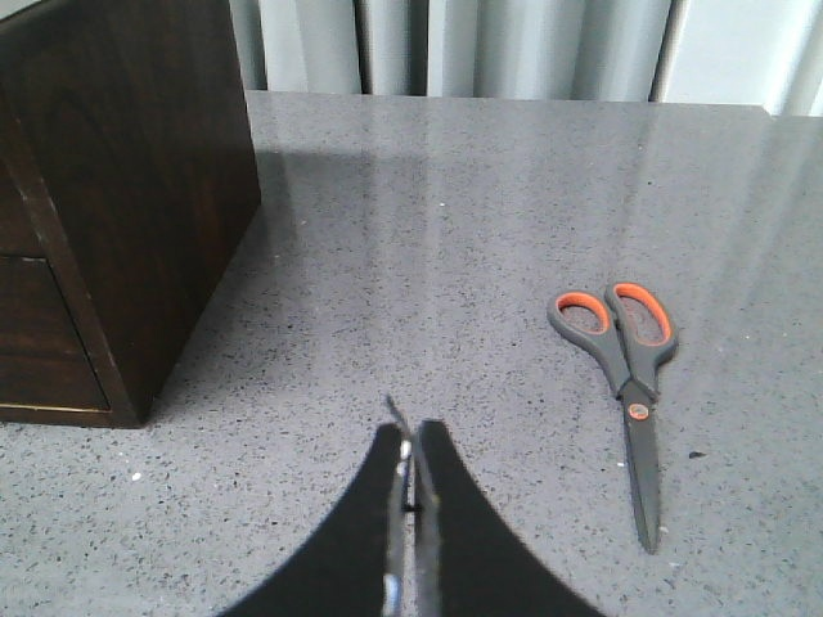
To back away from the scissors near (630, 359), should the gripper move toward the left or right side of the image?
Left
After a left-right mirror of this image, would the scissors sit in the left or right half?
Left
